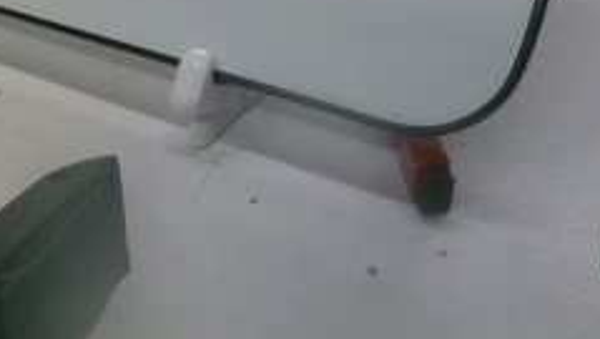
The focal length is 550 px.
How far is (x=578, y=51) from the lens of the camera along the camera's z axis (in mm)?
230

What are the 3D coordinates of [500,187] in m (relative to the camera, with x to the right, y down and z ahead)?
(0.066, 0.006, 0.179)

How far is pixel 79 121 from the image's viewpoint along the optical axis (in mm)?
213

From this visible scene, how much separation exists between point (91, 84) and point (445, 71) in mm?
150

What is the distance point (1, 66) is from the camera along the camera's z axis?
244 mm

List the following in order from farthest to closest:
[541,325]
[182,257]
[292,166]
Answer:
[292,166] > [182,257] > [541,325]

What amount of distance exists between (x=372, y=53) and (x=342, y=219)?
5.2cm

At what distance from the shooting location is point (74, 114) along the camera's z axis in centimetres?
21.7

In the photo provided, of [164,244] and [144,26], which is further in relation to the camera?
[144,26]

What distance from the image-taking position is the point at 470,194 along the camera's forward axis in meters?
0.177

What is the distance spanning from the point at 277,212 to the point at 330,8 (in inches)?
2.62

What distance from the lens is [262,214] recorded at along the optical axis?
0.176 metres

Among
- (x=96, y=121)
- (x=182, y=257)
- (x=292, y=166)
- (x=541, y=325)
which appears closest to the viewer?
(x=541, y=325)

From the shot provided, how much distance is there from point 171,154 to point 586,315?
141mm

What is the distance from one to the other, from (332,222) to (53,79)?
0.469 feet

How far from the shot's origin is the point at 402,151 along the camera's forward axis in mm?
180

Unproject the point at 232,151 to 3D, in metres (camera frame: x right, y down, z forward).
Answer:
(-0.024, -0.006, 0.197)

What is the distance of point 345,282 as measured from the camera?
157 mm

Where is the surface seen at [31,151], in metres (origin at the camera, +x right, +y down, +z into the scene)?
(-0.099, -0.007, 0.203)

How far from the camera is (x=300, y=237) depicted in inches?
6.66

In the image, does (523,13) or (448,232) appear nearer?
(523,13)

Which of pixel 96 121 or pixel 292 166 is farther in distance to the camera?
pixel 96 121
